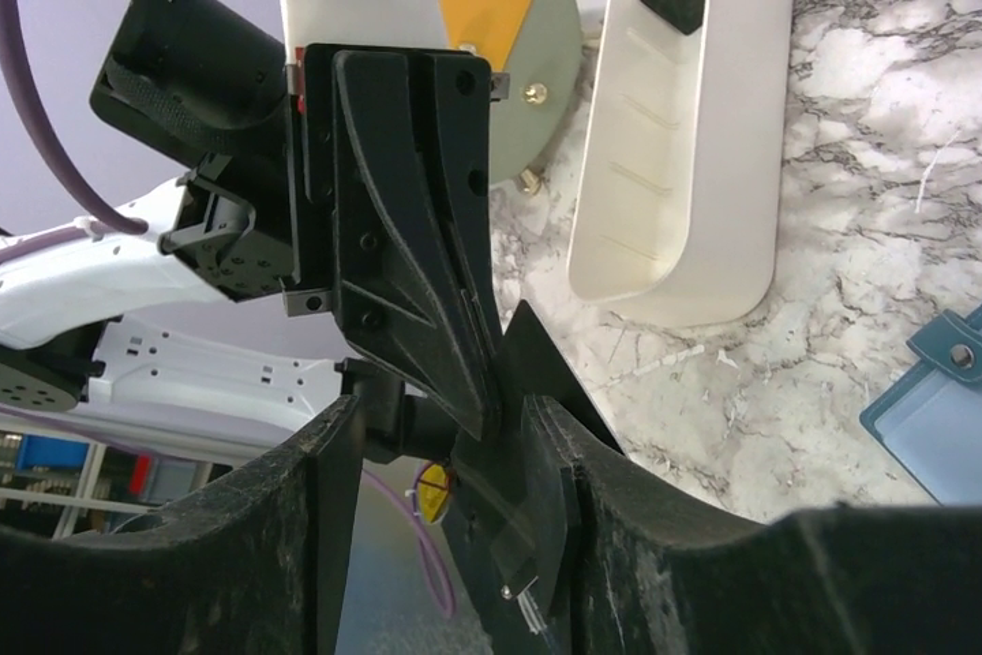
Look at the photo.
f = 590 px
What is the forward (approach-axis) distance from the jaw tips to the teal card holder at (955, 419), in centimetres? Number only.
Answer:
4.1
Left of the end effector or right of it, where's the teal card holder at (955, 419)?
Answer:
right
